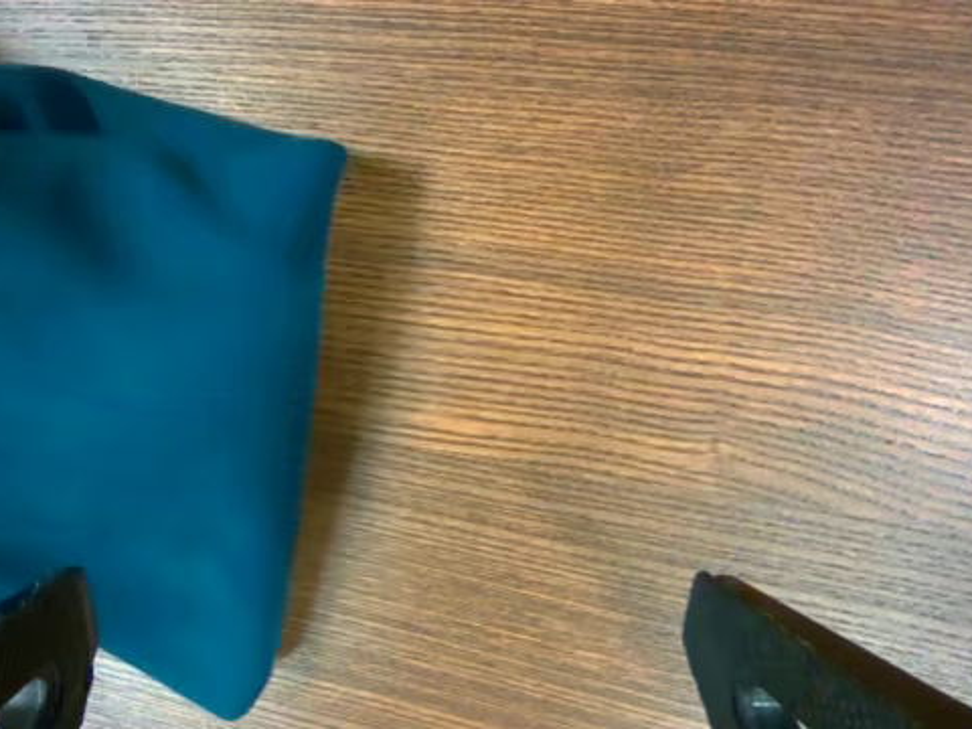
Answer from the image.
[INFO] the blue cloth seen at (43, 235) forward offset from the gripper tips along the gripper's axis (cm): 12
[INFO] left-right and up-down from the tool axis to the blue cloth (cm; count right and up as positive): -11, +3
